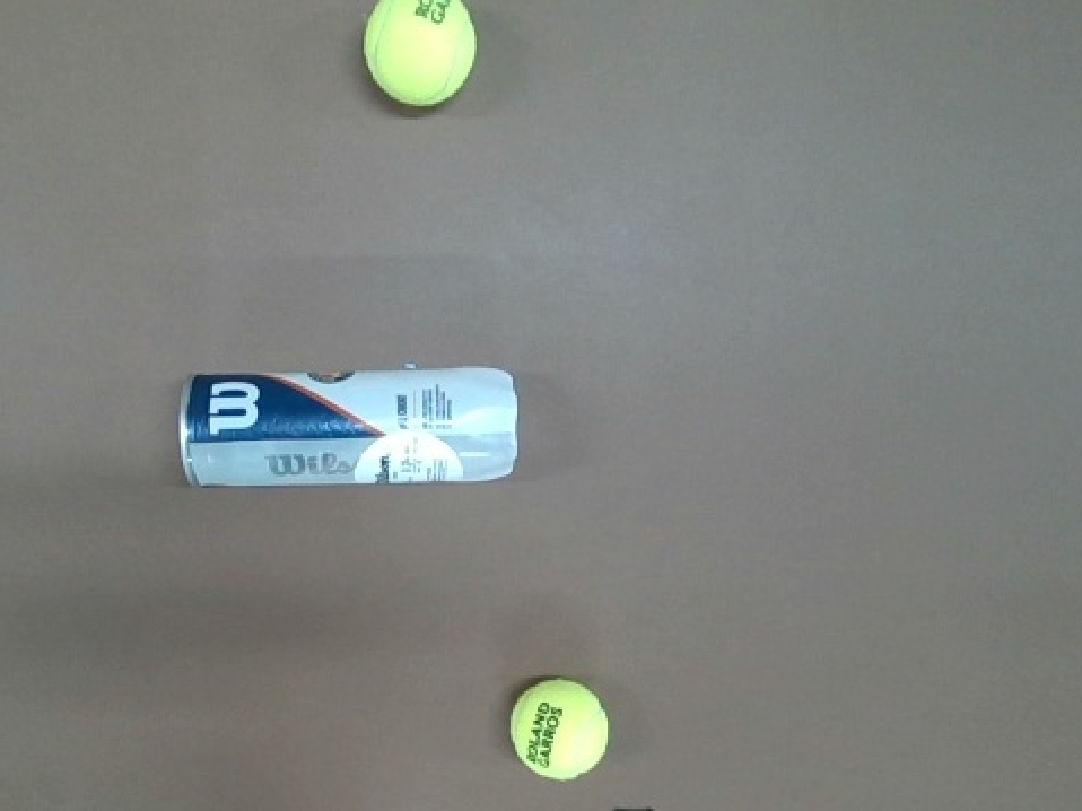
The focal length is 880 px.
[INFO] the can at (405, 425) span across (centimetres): 6.9
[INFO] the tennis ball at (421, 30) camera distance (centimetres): 50.8
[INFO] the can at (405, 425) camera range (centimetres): 54.4
